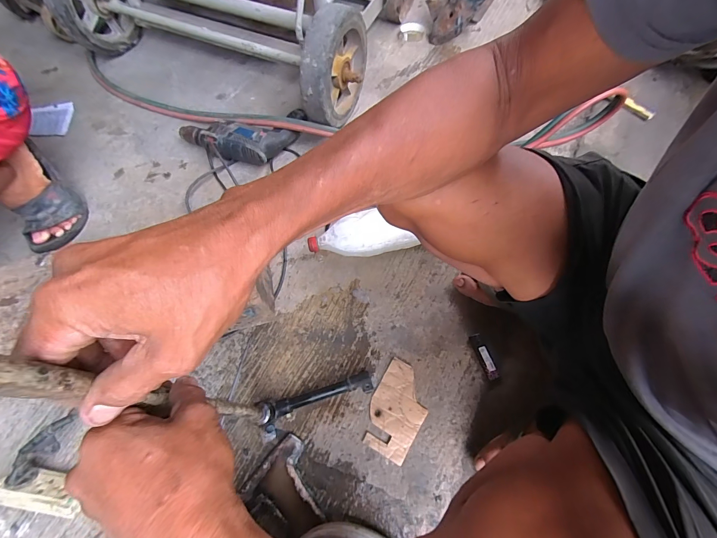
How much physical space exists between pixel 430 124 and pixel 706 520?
0.341 metres

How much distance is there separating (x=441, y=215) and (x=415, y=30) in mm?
928

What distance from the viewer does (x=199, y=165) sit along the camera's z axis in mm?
802

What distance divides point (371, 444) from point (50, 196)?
32.13 inches

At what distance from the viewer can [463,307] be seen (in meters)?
0.621

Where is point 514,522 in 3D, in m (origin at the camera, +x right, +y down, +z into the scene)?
(0.105, 0.170, 0.216)

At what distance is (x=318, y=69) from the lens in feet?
2.081

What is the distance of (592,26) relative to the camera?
7.42 inches

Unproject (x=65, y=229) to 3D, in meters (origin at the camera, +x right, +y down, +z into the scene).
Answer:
(-0.641, -0.087, 0.705)

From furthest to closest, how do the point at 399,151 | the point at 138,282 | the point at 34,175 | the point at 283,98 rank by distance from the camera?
the point at 283,98
the point at 34,175
the point at 399,151
the point at 138,282

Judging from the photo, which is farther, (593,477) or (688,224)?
(593,477)

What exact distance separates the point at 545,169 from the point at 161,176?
2.686 feet

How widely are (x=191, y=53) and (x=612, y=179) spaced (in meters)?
1.144

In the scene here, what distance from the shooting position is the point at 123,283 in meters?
0.149

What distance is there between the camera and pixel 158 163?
31.45 inches

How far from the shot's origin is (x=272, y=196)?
18.2cm

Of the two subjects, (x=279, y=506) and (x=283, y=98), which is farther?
(x=283, y=98)

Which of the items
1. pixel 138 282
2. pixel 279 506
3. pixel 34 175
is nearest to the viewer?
pixel 138 282

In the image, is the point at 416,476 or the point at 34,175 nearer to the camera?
the point at 416,476

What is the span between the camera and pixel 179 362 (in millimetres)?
162

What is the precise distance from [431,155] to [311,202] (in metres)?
0.098

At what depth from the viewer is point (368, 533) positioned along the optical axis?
0.463m

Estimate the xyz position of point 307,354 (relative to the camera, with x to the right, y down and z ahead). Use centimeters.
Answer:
(-9.4, 15.7, 59.5)
